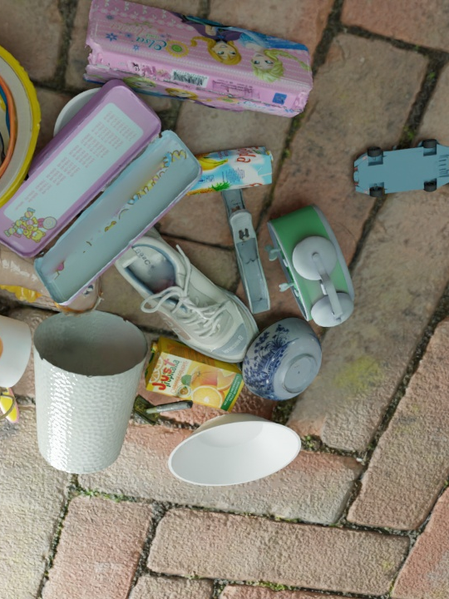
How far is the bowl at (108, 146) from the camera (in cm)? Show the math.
Opposite edges: (57, 186), (144, 102)
True size: about 12.9 cm
Size in the image = sqrt((144 - 57)^2 + (186 - 102)^2) = 121 px
Focal length: about 760 px
Distance from the camera = focal length * true size / size in the image = 760 * 12.9 / 121 = 81.0 cm
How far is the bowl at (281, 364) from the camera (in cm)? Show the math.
Opposite edges: (281, 319), (281, 401)
True size: about 10.1 cm
Size in the image = 401 - 319 = 82 px
Distance from the camera = focal length * true size / size in the image = 760 * 10.1 / 82 = 93.6 cm
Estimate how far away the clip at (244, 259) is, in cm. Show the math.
Opposite edges: (232, 189), (261, 312)
True size: about 14.8 cm
Size in the image = sqrt((261 - 232)^2 + (312 - 189)^2) = 126 px
Distance from the camera = focal length * true size / size in the image = 760 * 14.8 / 126 = 89.3 cm
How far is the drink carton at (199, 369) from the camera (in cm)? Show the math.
Opposite edges: (148, 361), (242, 387)
True size: about 12.4 cm
Size in the image = sqrt((242 - 148)^2 + (387 - 361)^2) = 98 px
Distance from the camera = focal length * true size / size in the image = 760 * 12.4 / 98 = 96.2 cm
